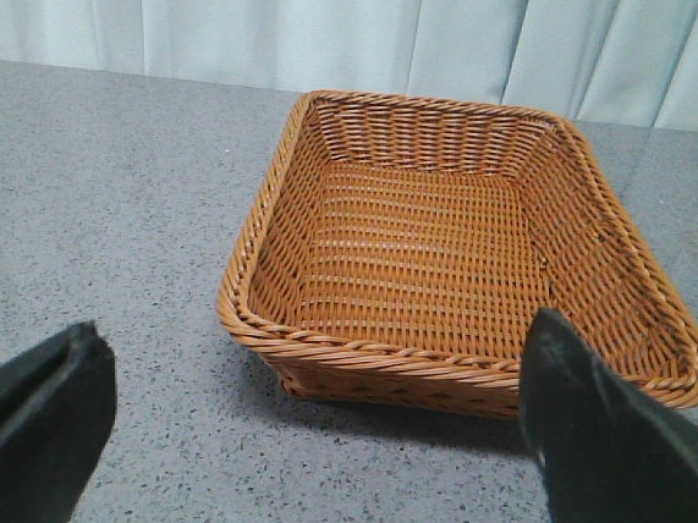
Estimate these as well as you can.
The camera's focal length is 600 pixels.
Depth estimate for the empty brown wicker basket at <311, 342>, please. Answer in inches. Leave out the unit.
10.7
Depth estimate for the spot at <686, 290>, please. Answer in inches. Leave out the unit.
17.8
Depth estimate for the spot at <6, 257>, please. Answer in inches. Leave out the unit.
16.1
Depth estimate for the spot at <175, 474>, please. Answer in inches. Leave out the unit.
11.3
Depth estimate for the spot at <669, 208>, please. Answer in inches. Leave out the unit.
22.0
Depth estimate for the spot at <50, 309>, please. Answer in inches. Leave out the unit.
14.6
